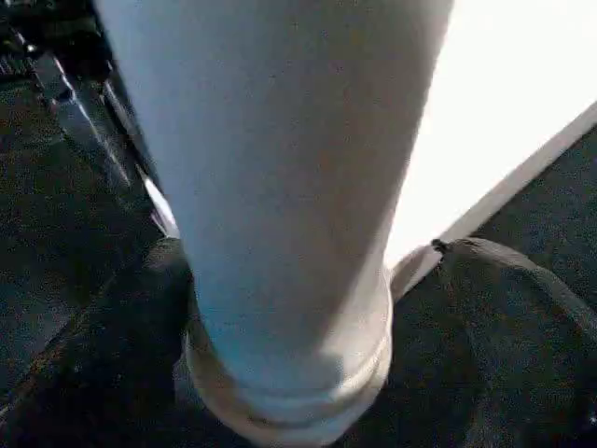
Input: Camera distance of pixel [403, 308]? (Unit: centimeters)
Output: 16.2 cm
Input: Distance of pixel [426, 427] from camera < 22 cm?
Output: Yep
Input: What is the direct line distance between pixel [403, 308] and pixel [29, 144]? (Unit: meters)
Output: 0.227 m
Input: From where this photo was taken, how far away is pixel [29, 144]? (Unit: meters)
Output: 0.214 m
